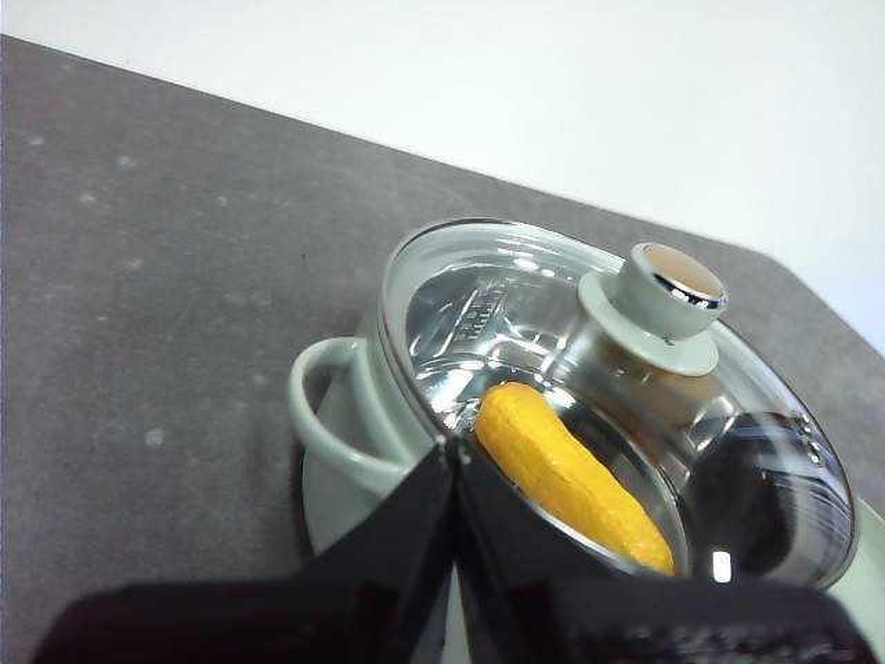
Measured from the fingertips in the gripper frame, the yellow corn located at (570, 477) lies 2.3 in right, 4.1 in down and 5.9 in forward.
